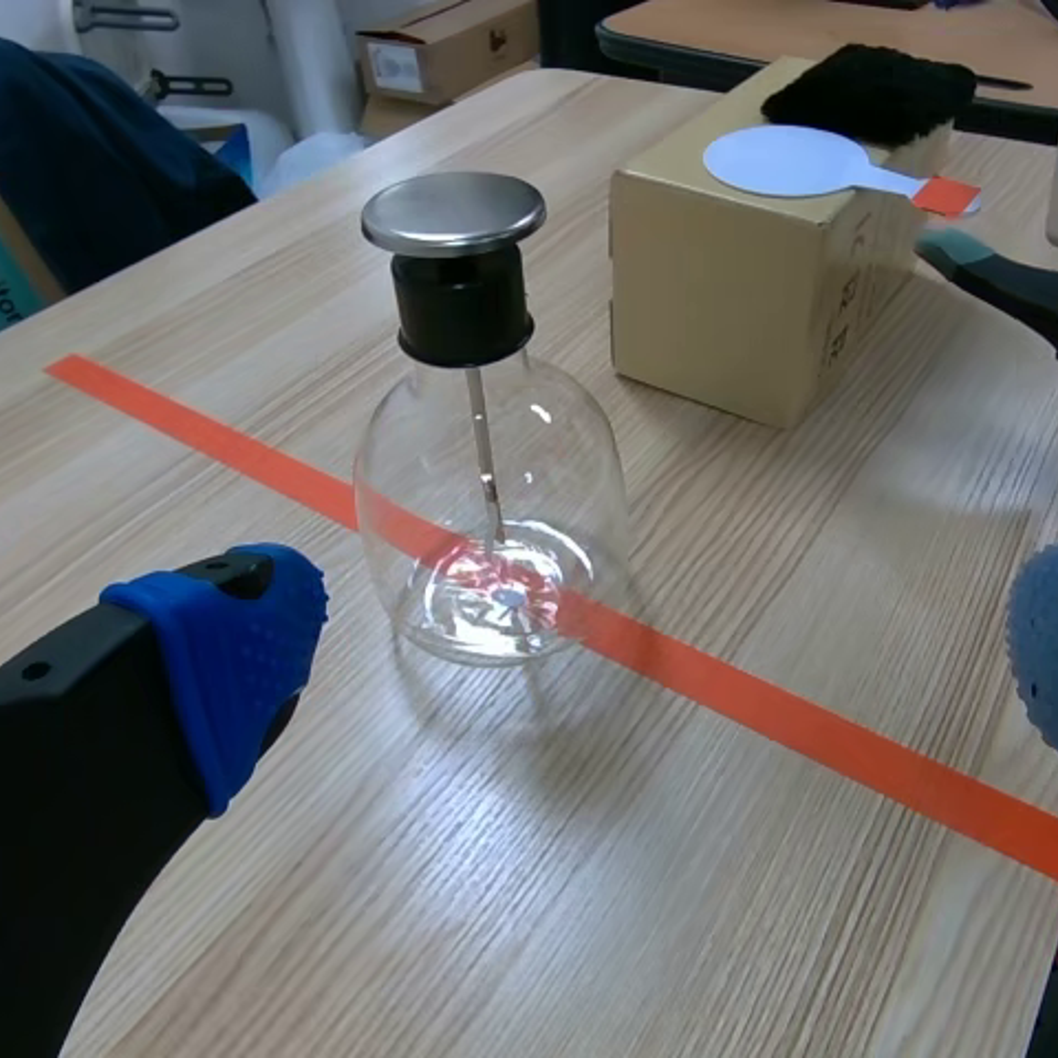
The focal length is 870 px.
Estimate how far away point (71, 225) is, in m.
0.548
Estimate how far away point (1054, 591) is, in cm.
9.9
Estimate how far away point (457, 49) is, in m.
2.213
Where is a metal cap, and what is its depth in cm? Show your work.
Position in the image: (439, 214)
Endpoints: (362, 214), (545, 214)
Span in the image = 545 − 362 = 183 px
Actual span ≈ 4.8 cm
Depth = focal length × actual span ÷ span in the image = 870 × 4.8 ÷ 183 = 22.8 cm
